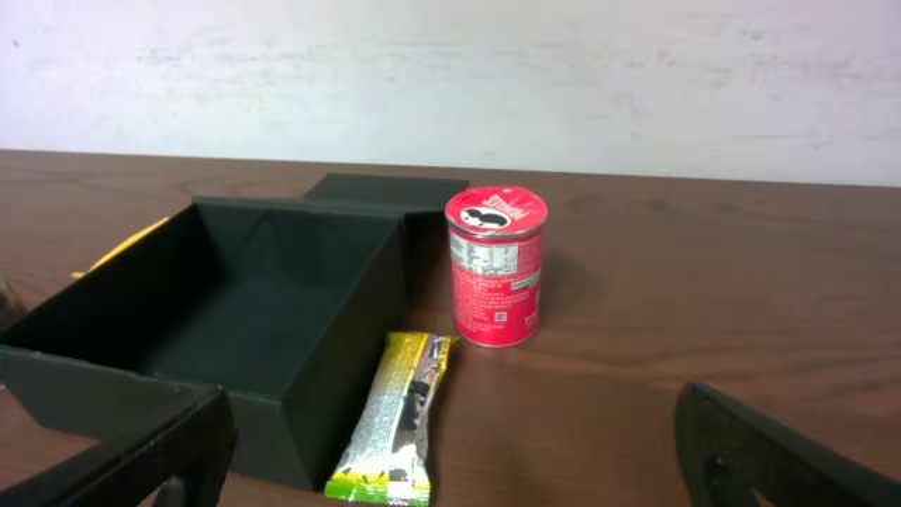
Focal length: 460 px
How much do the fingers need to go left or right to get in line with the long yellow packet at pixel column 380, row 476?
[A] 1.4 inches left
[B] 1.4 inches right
A

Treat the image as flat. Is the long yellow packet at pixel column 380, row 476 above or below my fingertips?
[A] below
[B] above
A

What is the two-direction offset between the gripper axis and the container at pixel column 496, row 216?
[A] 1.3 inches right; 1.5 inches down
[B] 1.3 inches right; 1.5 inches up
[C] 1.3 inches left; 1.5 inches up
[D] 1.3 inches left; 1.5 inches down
A

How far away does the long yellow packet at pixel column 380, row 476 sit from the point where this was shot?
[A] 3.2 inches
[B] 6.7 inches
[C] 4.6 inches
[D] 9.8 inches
D

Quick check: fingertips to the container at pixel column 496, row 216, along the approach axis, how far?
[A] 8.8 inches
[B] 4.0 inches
A

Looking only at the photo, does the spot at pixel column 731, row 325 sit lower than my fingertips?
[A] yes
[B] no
B

